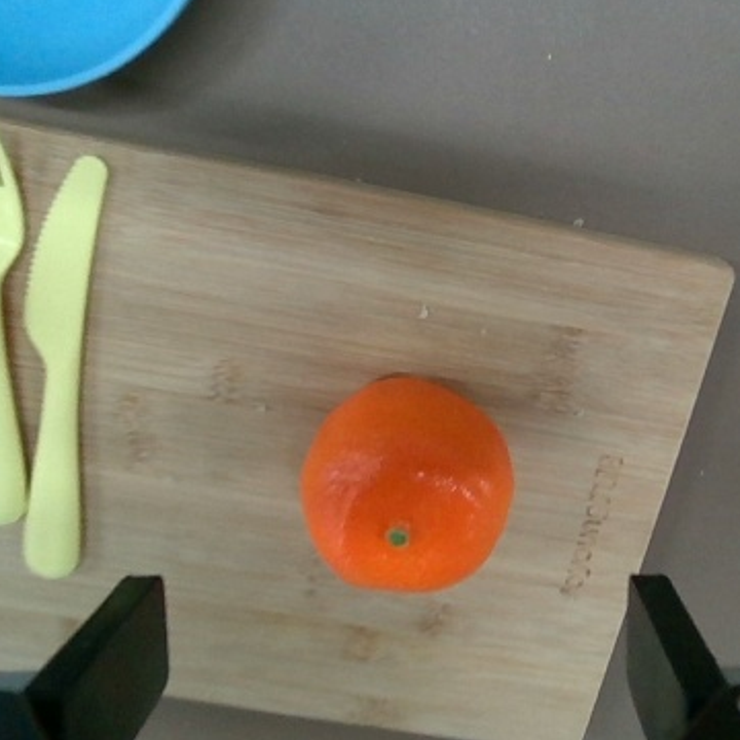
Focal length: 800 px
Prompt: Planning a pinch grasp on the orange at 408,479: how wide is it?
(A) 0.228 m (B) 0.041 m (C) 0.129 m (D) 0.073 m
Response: (D) 0.073 m

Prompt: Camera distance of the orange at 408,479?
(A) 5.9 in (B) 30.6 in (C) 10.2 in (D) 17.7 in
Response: (C) 10.2 in

